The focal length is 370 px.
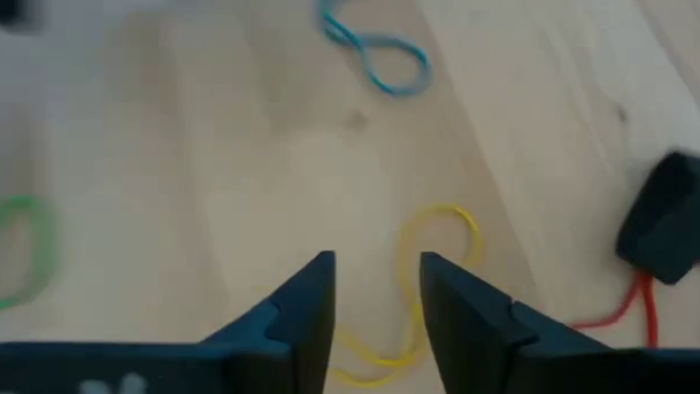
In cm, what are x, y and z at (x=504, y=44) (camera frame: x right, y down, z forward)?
(7.4, -7.4, 18.1)

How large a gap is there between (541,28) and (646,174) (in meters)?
0.081

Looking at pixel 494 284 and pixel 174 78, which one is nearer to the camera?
pixel 494 284

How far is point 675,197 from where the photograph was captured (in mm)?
139

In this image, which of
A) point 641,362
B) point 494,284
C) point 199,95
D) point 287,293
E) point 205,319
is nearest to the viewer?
point 641,362

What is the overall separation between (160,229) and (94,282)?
0.154 feet

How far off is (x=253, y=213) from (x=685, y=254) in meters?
0.181

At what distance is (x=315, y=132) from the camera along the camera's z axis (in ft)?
0.625

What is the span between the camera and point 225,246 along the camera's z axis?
0.187m

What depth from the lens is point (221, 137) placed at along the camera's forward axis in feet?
0.658

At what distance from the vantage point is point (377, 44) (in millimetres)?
194

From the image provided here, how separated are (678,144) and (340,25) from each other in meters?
0.165

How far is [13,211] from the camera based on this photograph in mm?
218

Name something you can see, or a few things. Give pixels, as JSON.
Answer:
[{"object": "yellow band", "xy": [415, 327]}]

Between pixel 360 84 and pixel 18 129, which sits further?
pixel 18 129

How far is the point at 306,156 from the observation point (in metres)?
0.189

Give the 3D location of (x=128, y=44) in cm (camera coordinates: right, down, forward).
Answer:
(-13.7, -9.4, 22.7)

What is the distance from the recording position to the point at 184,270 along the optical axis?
0.620 feet
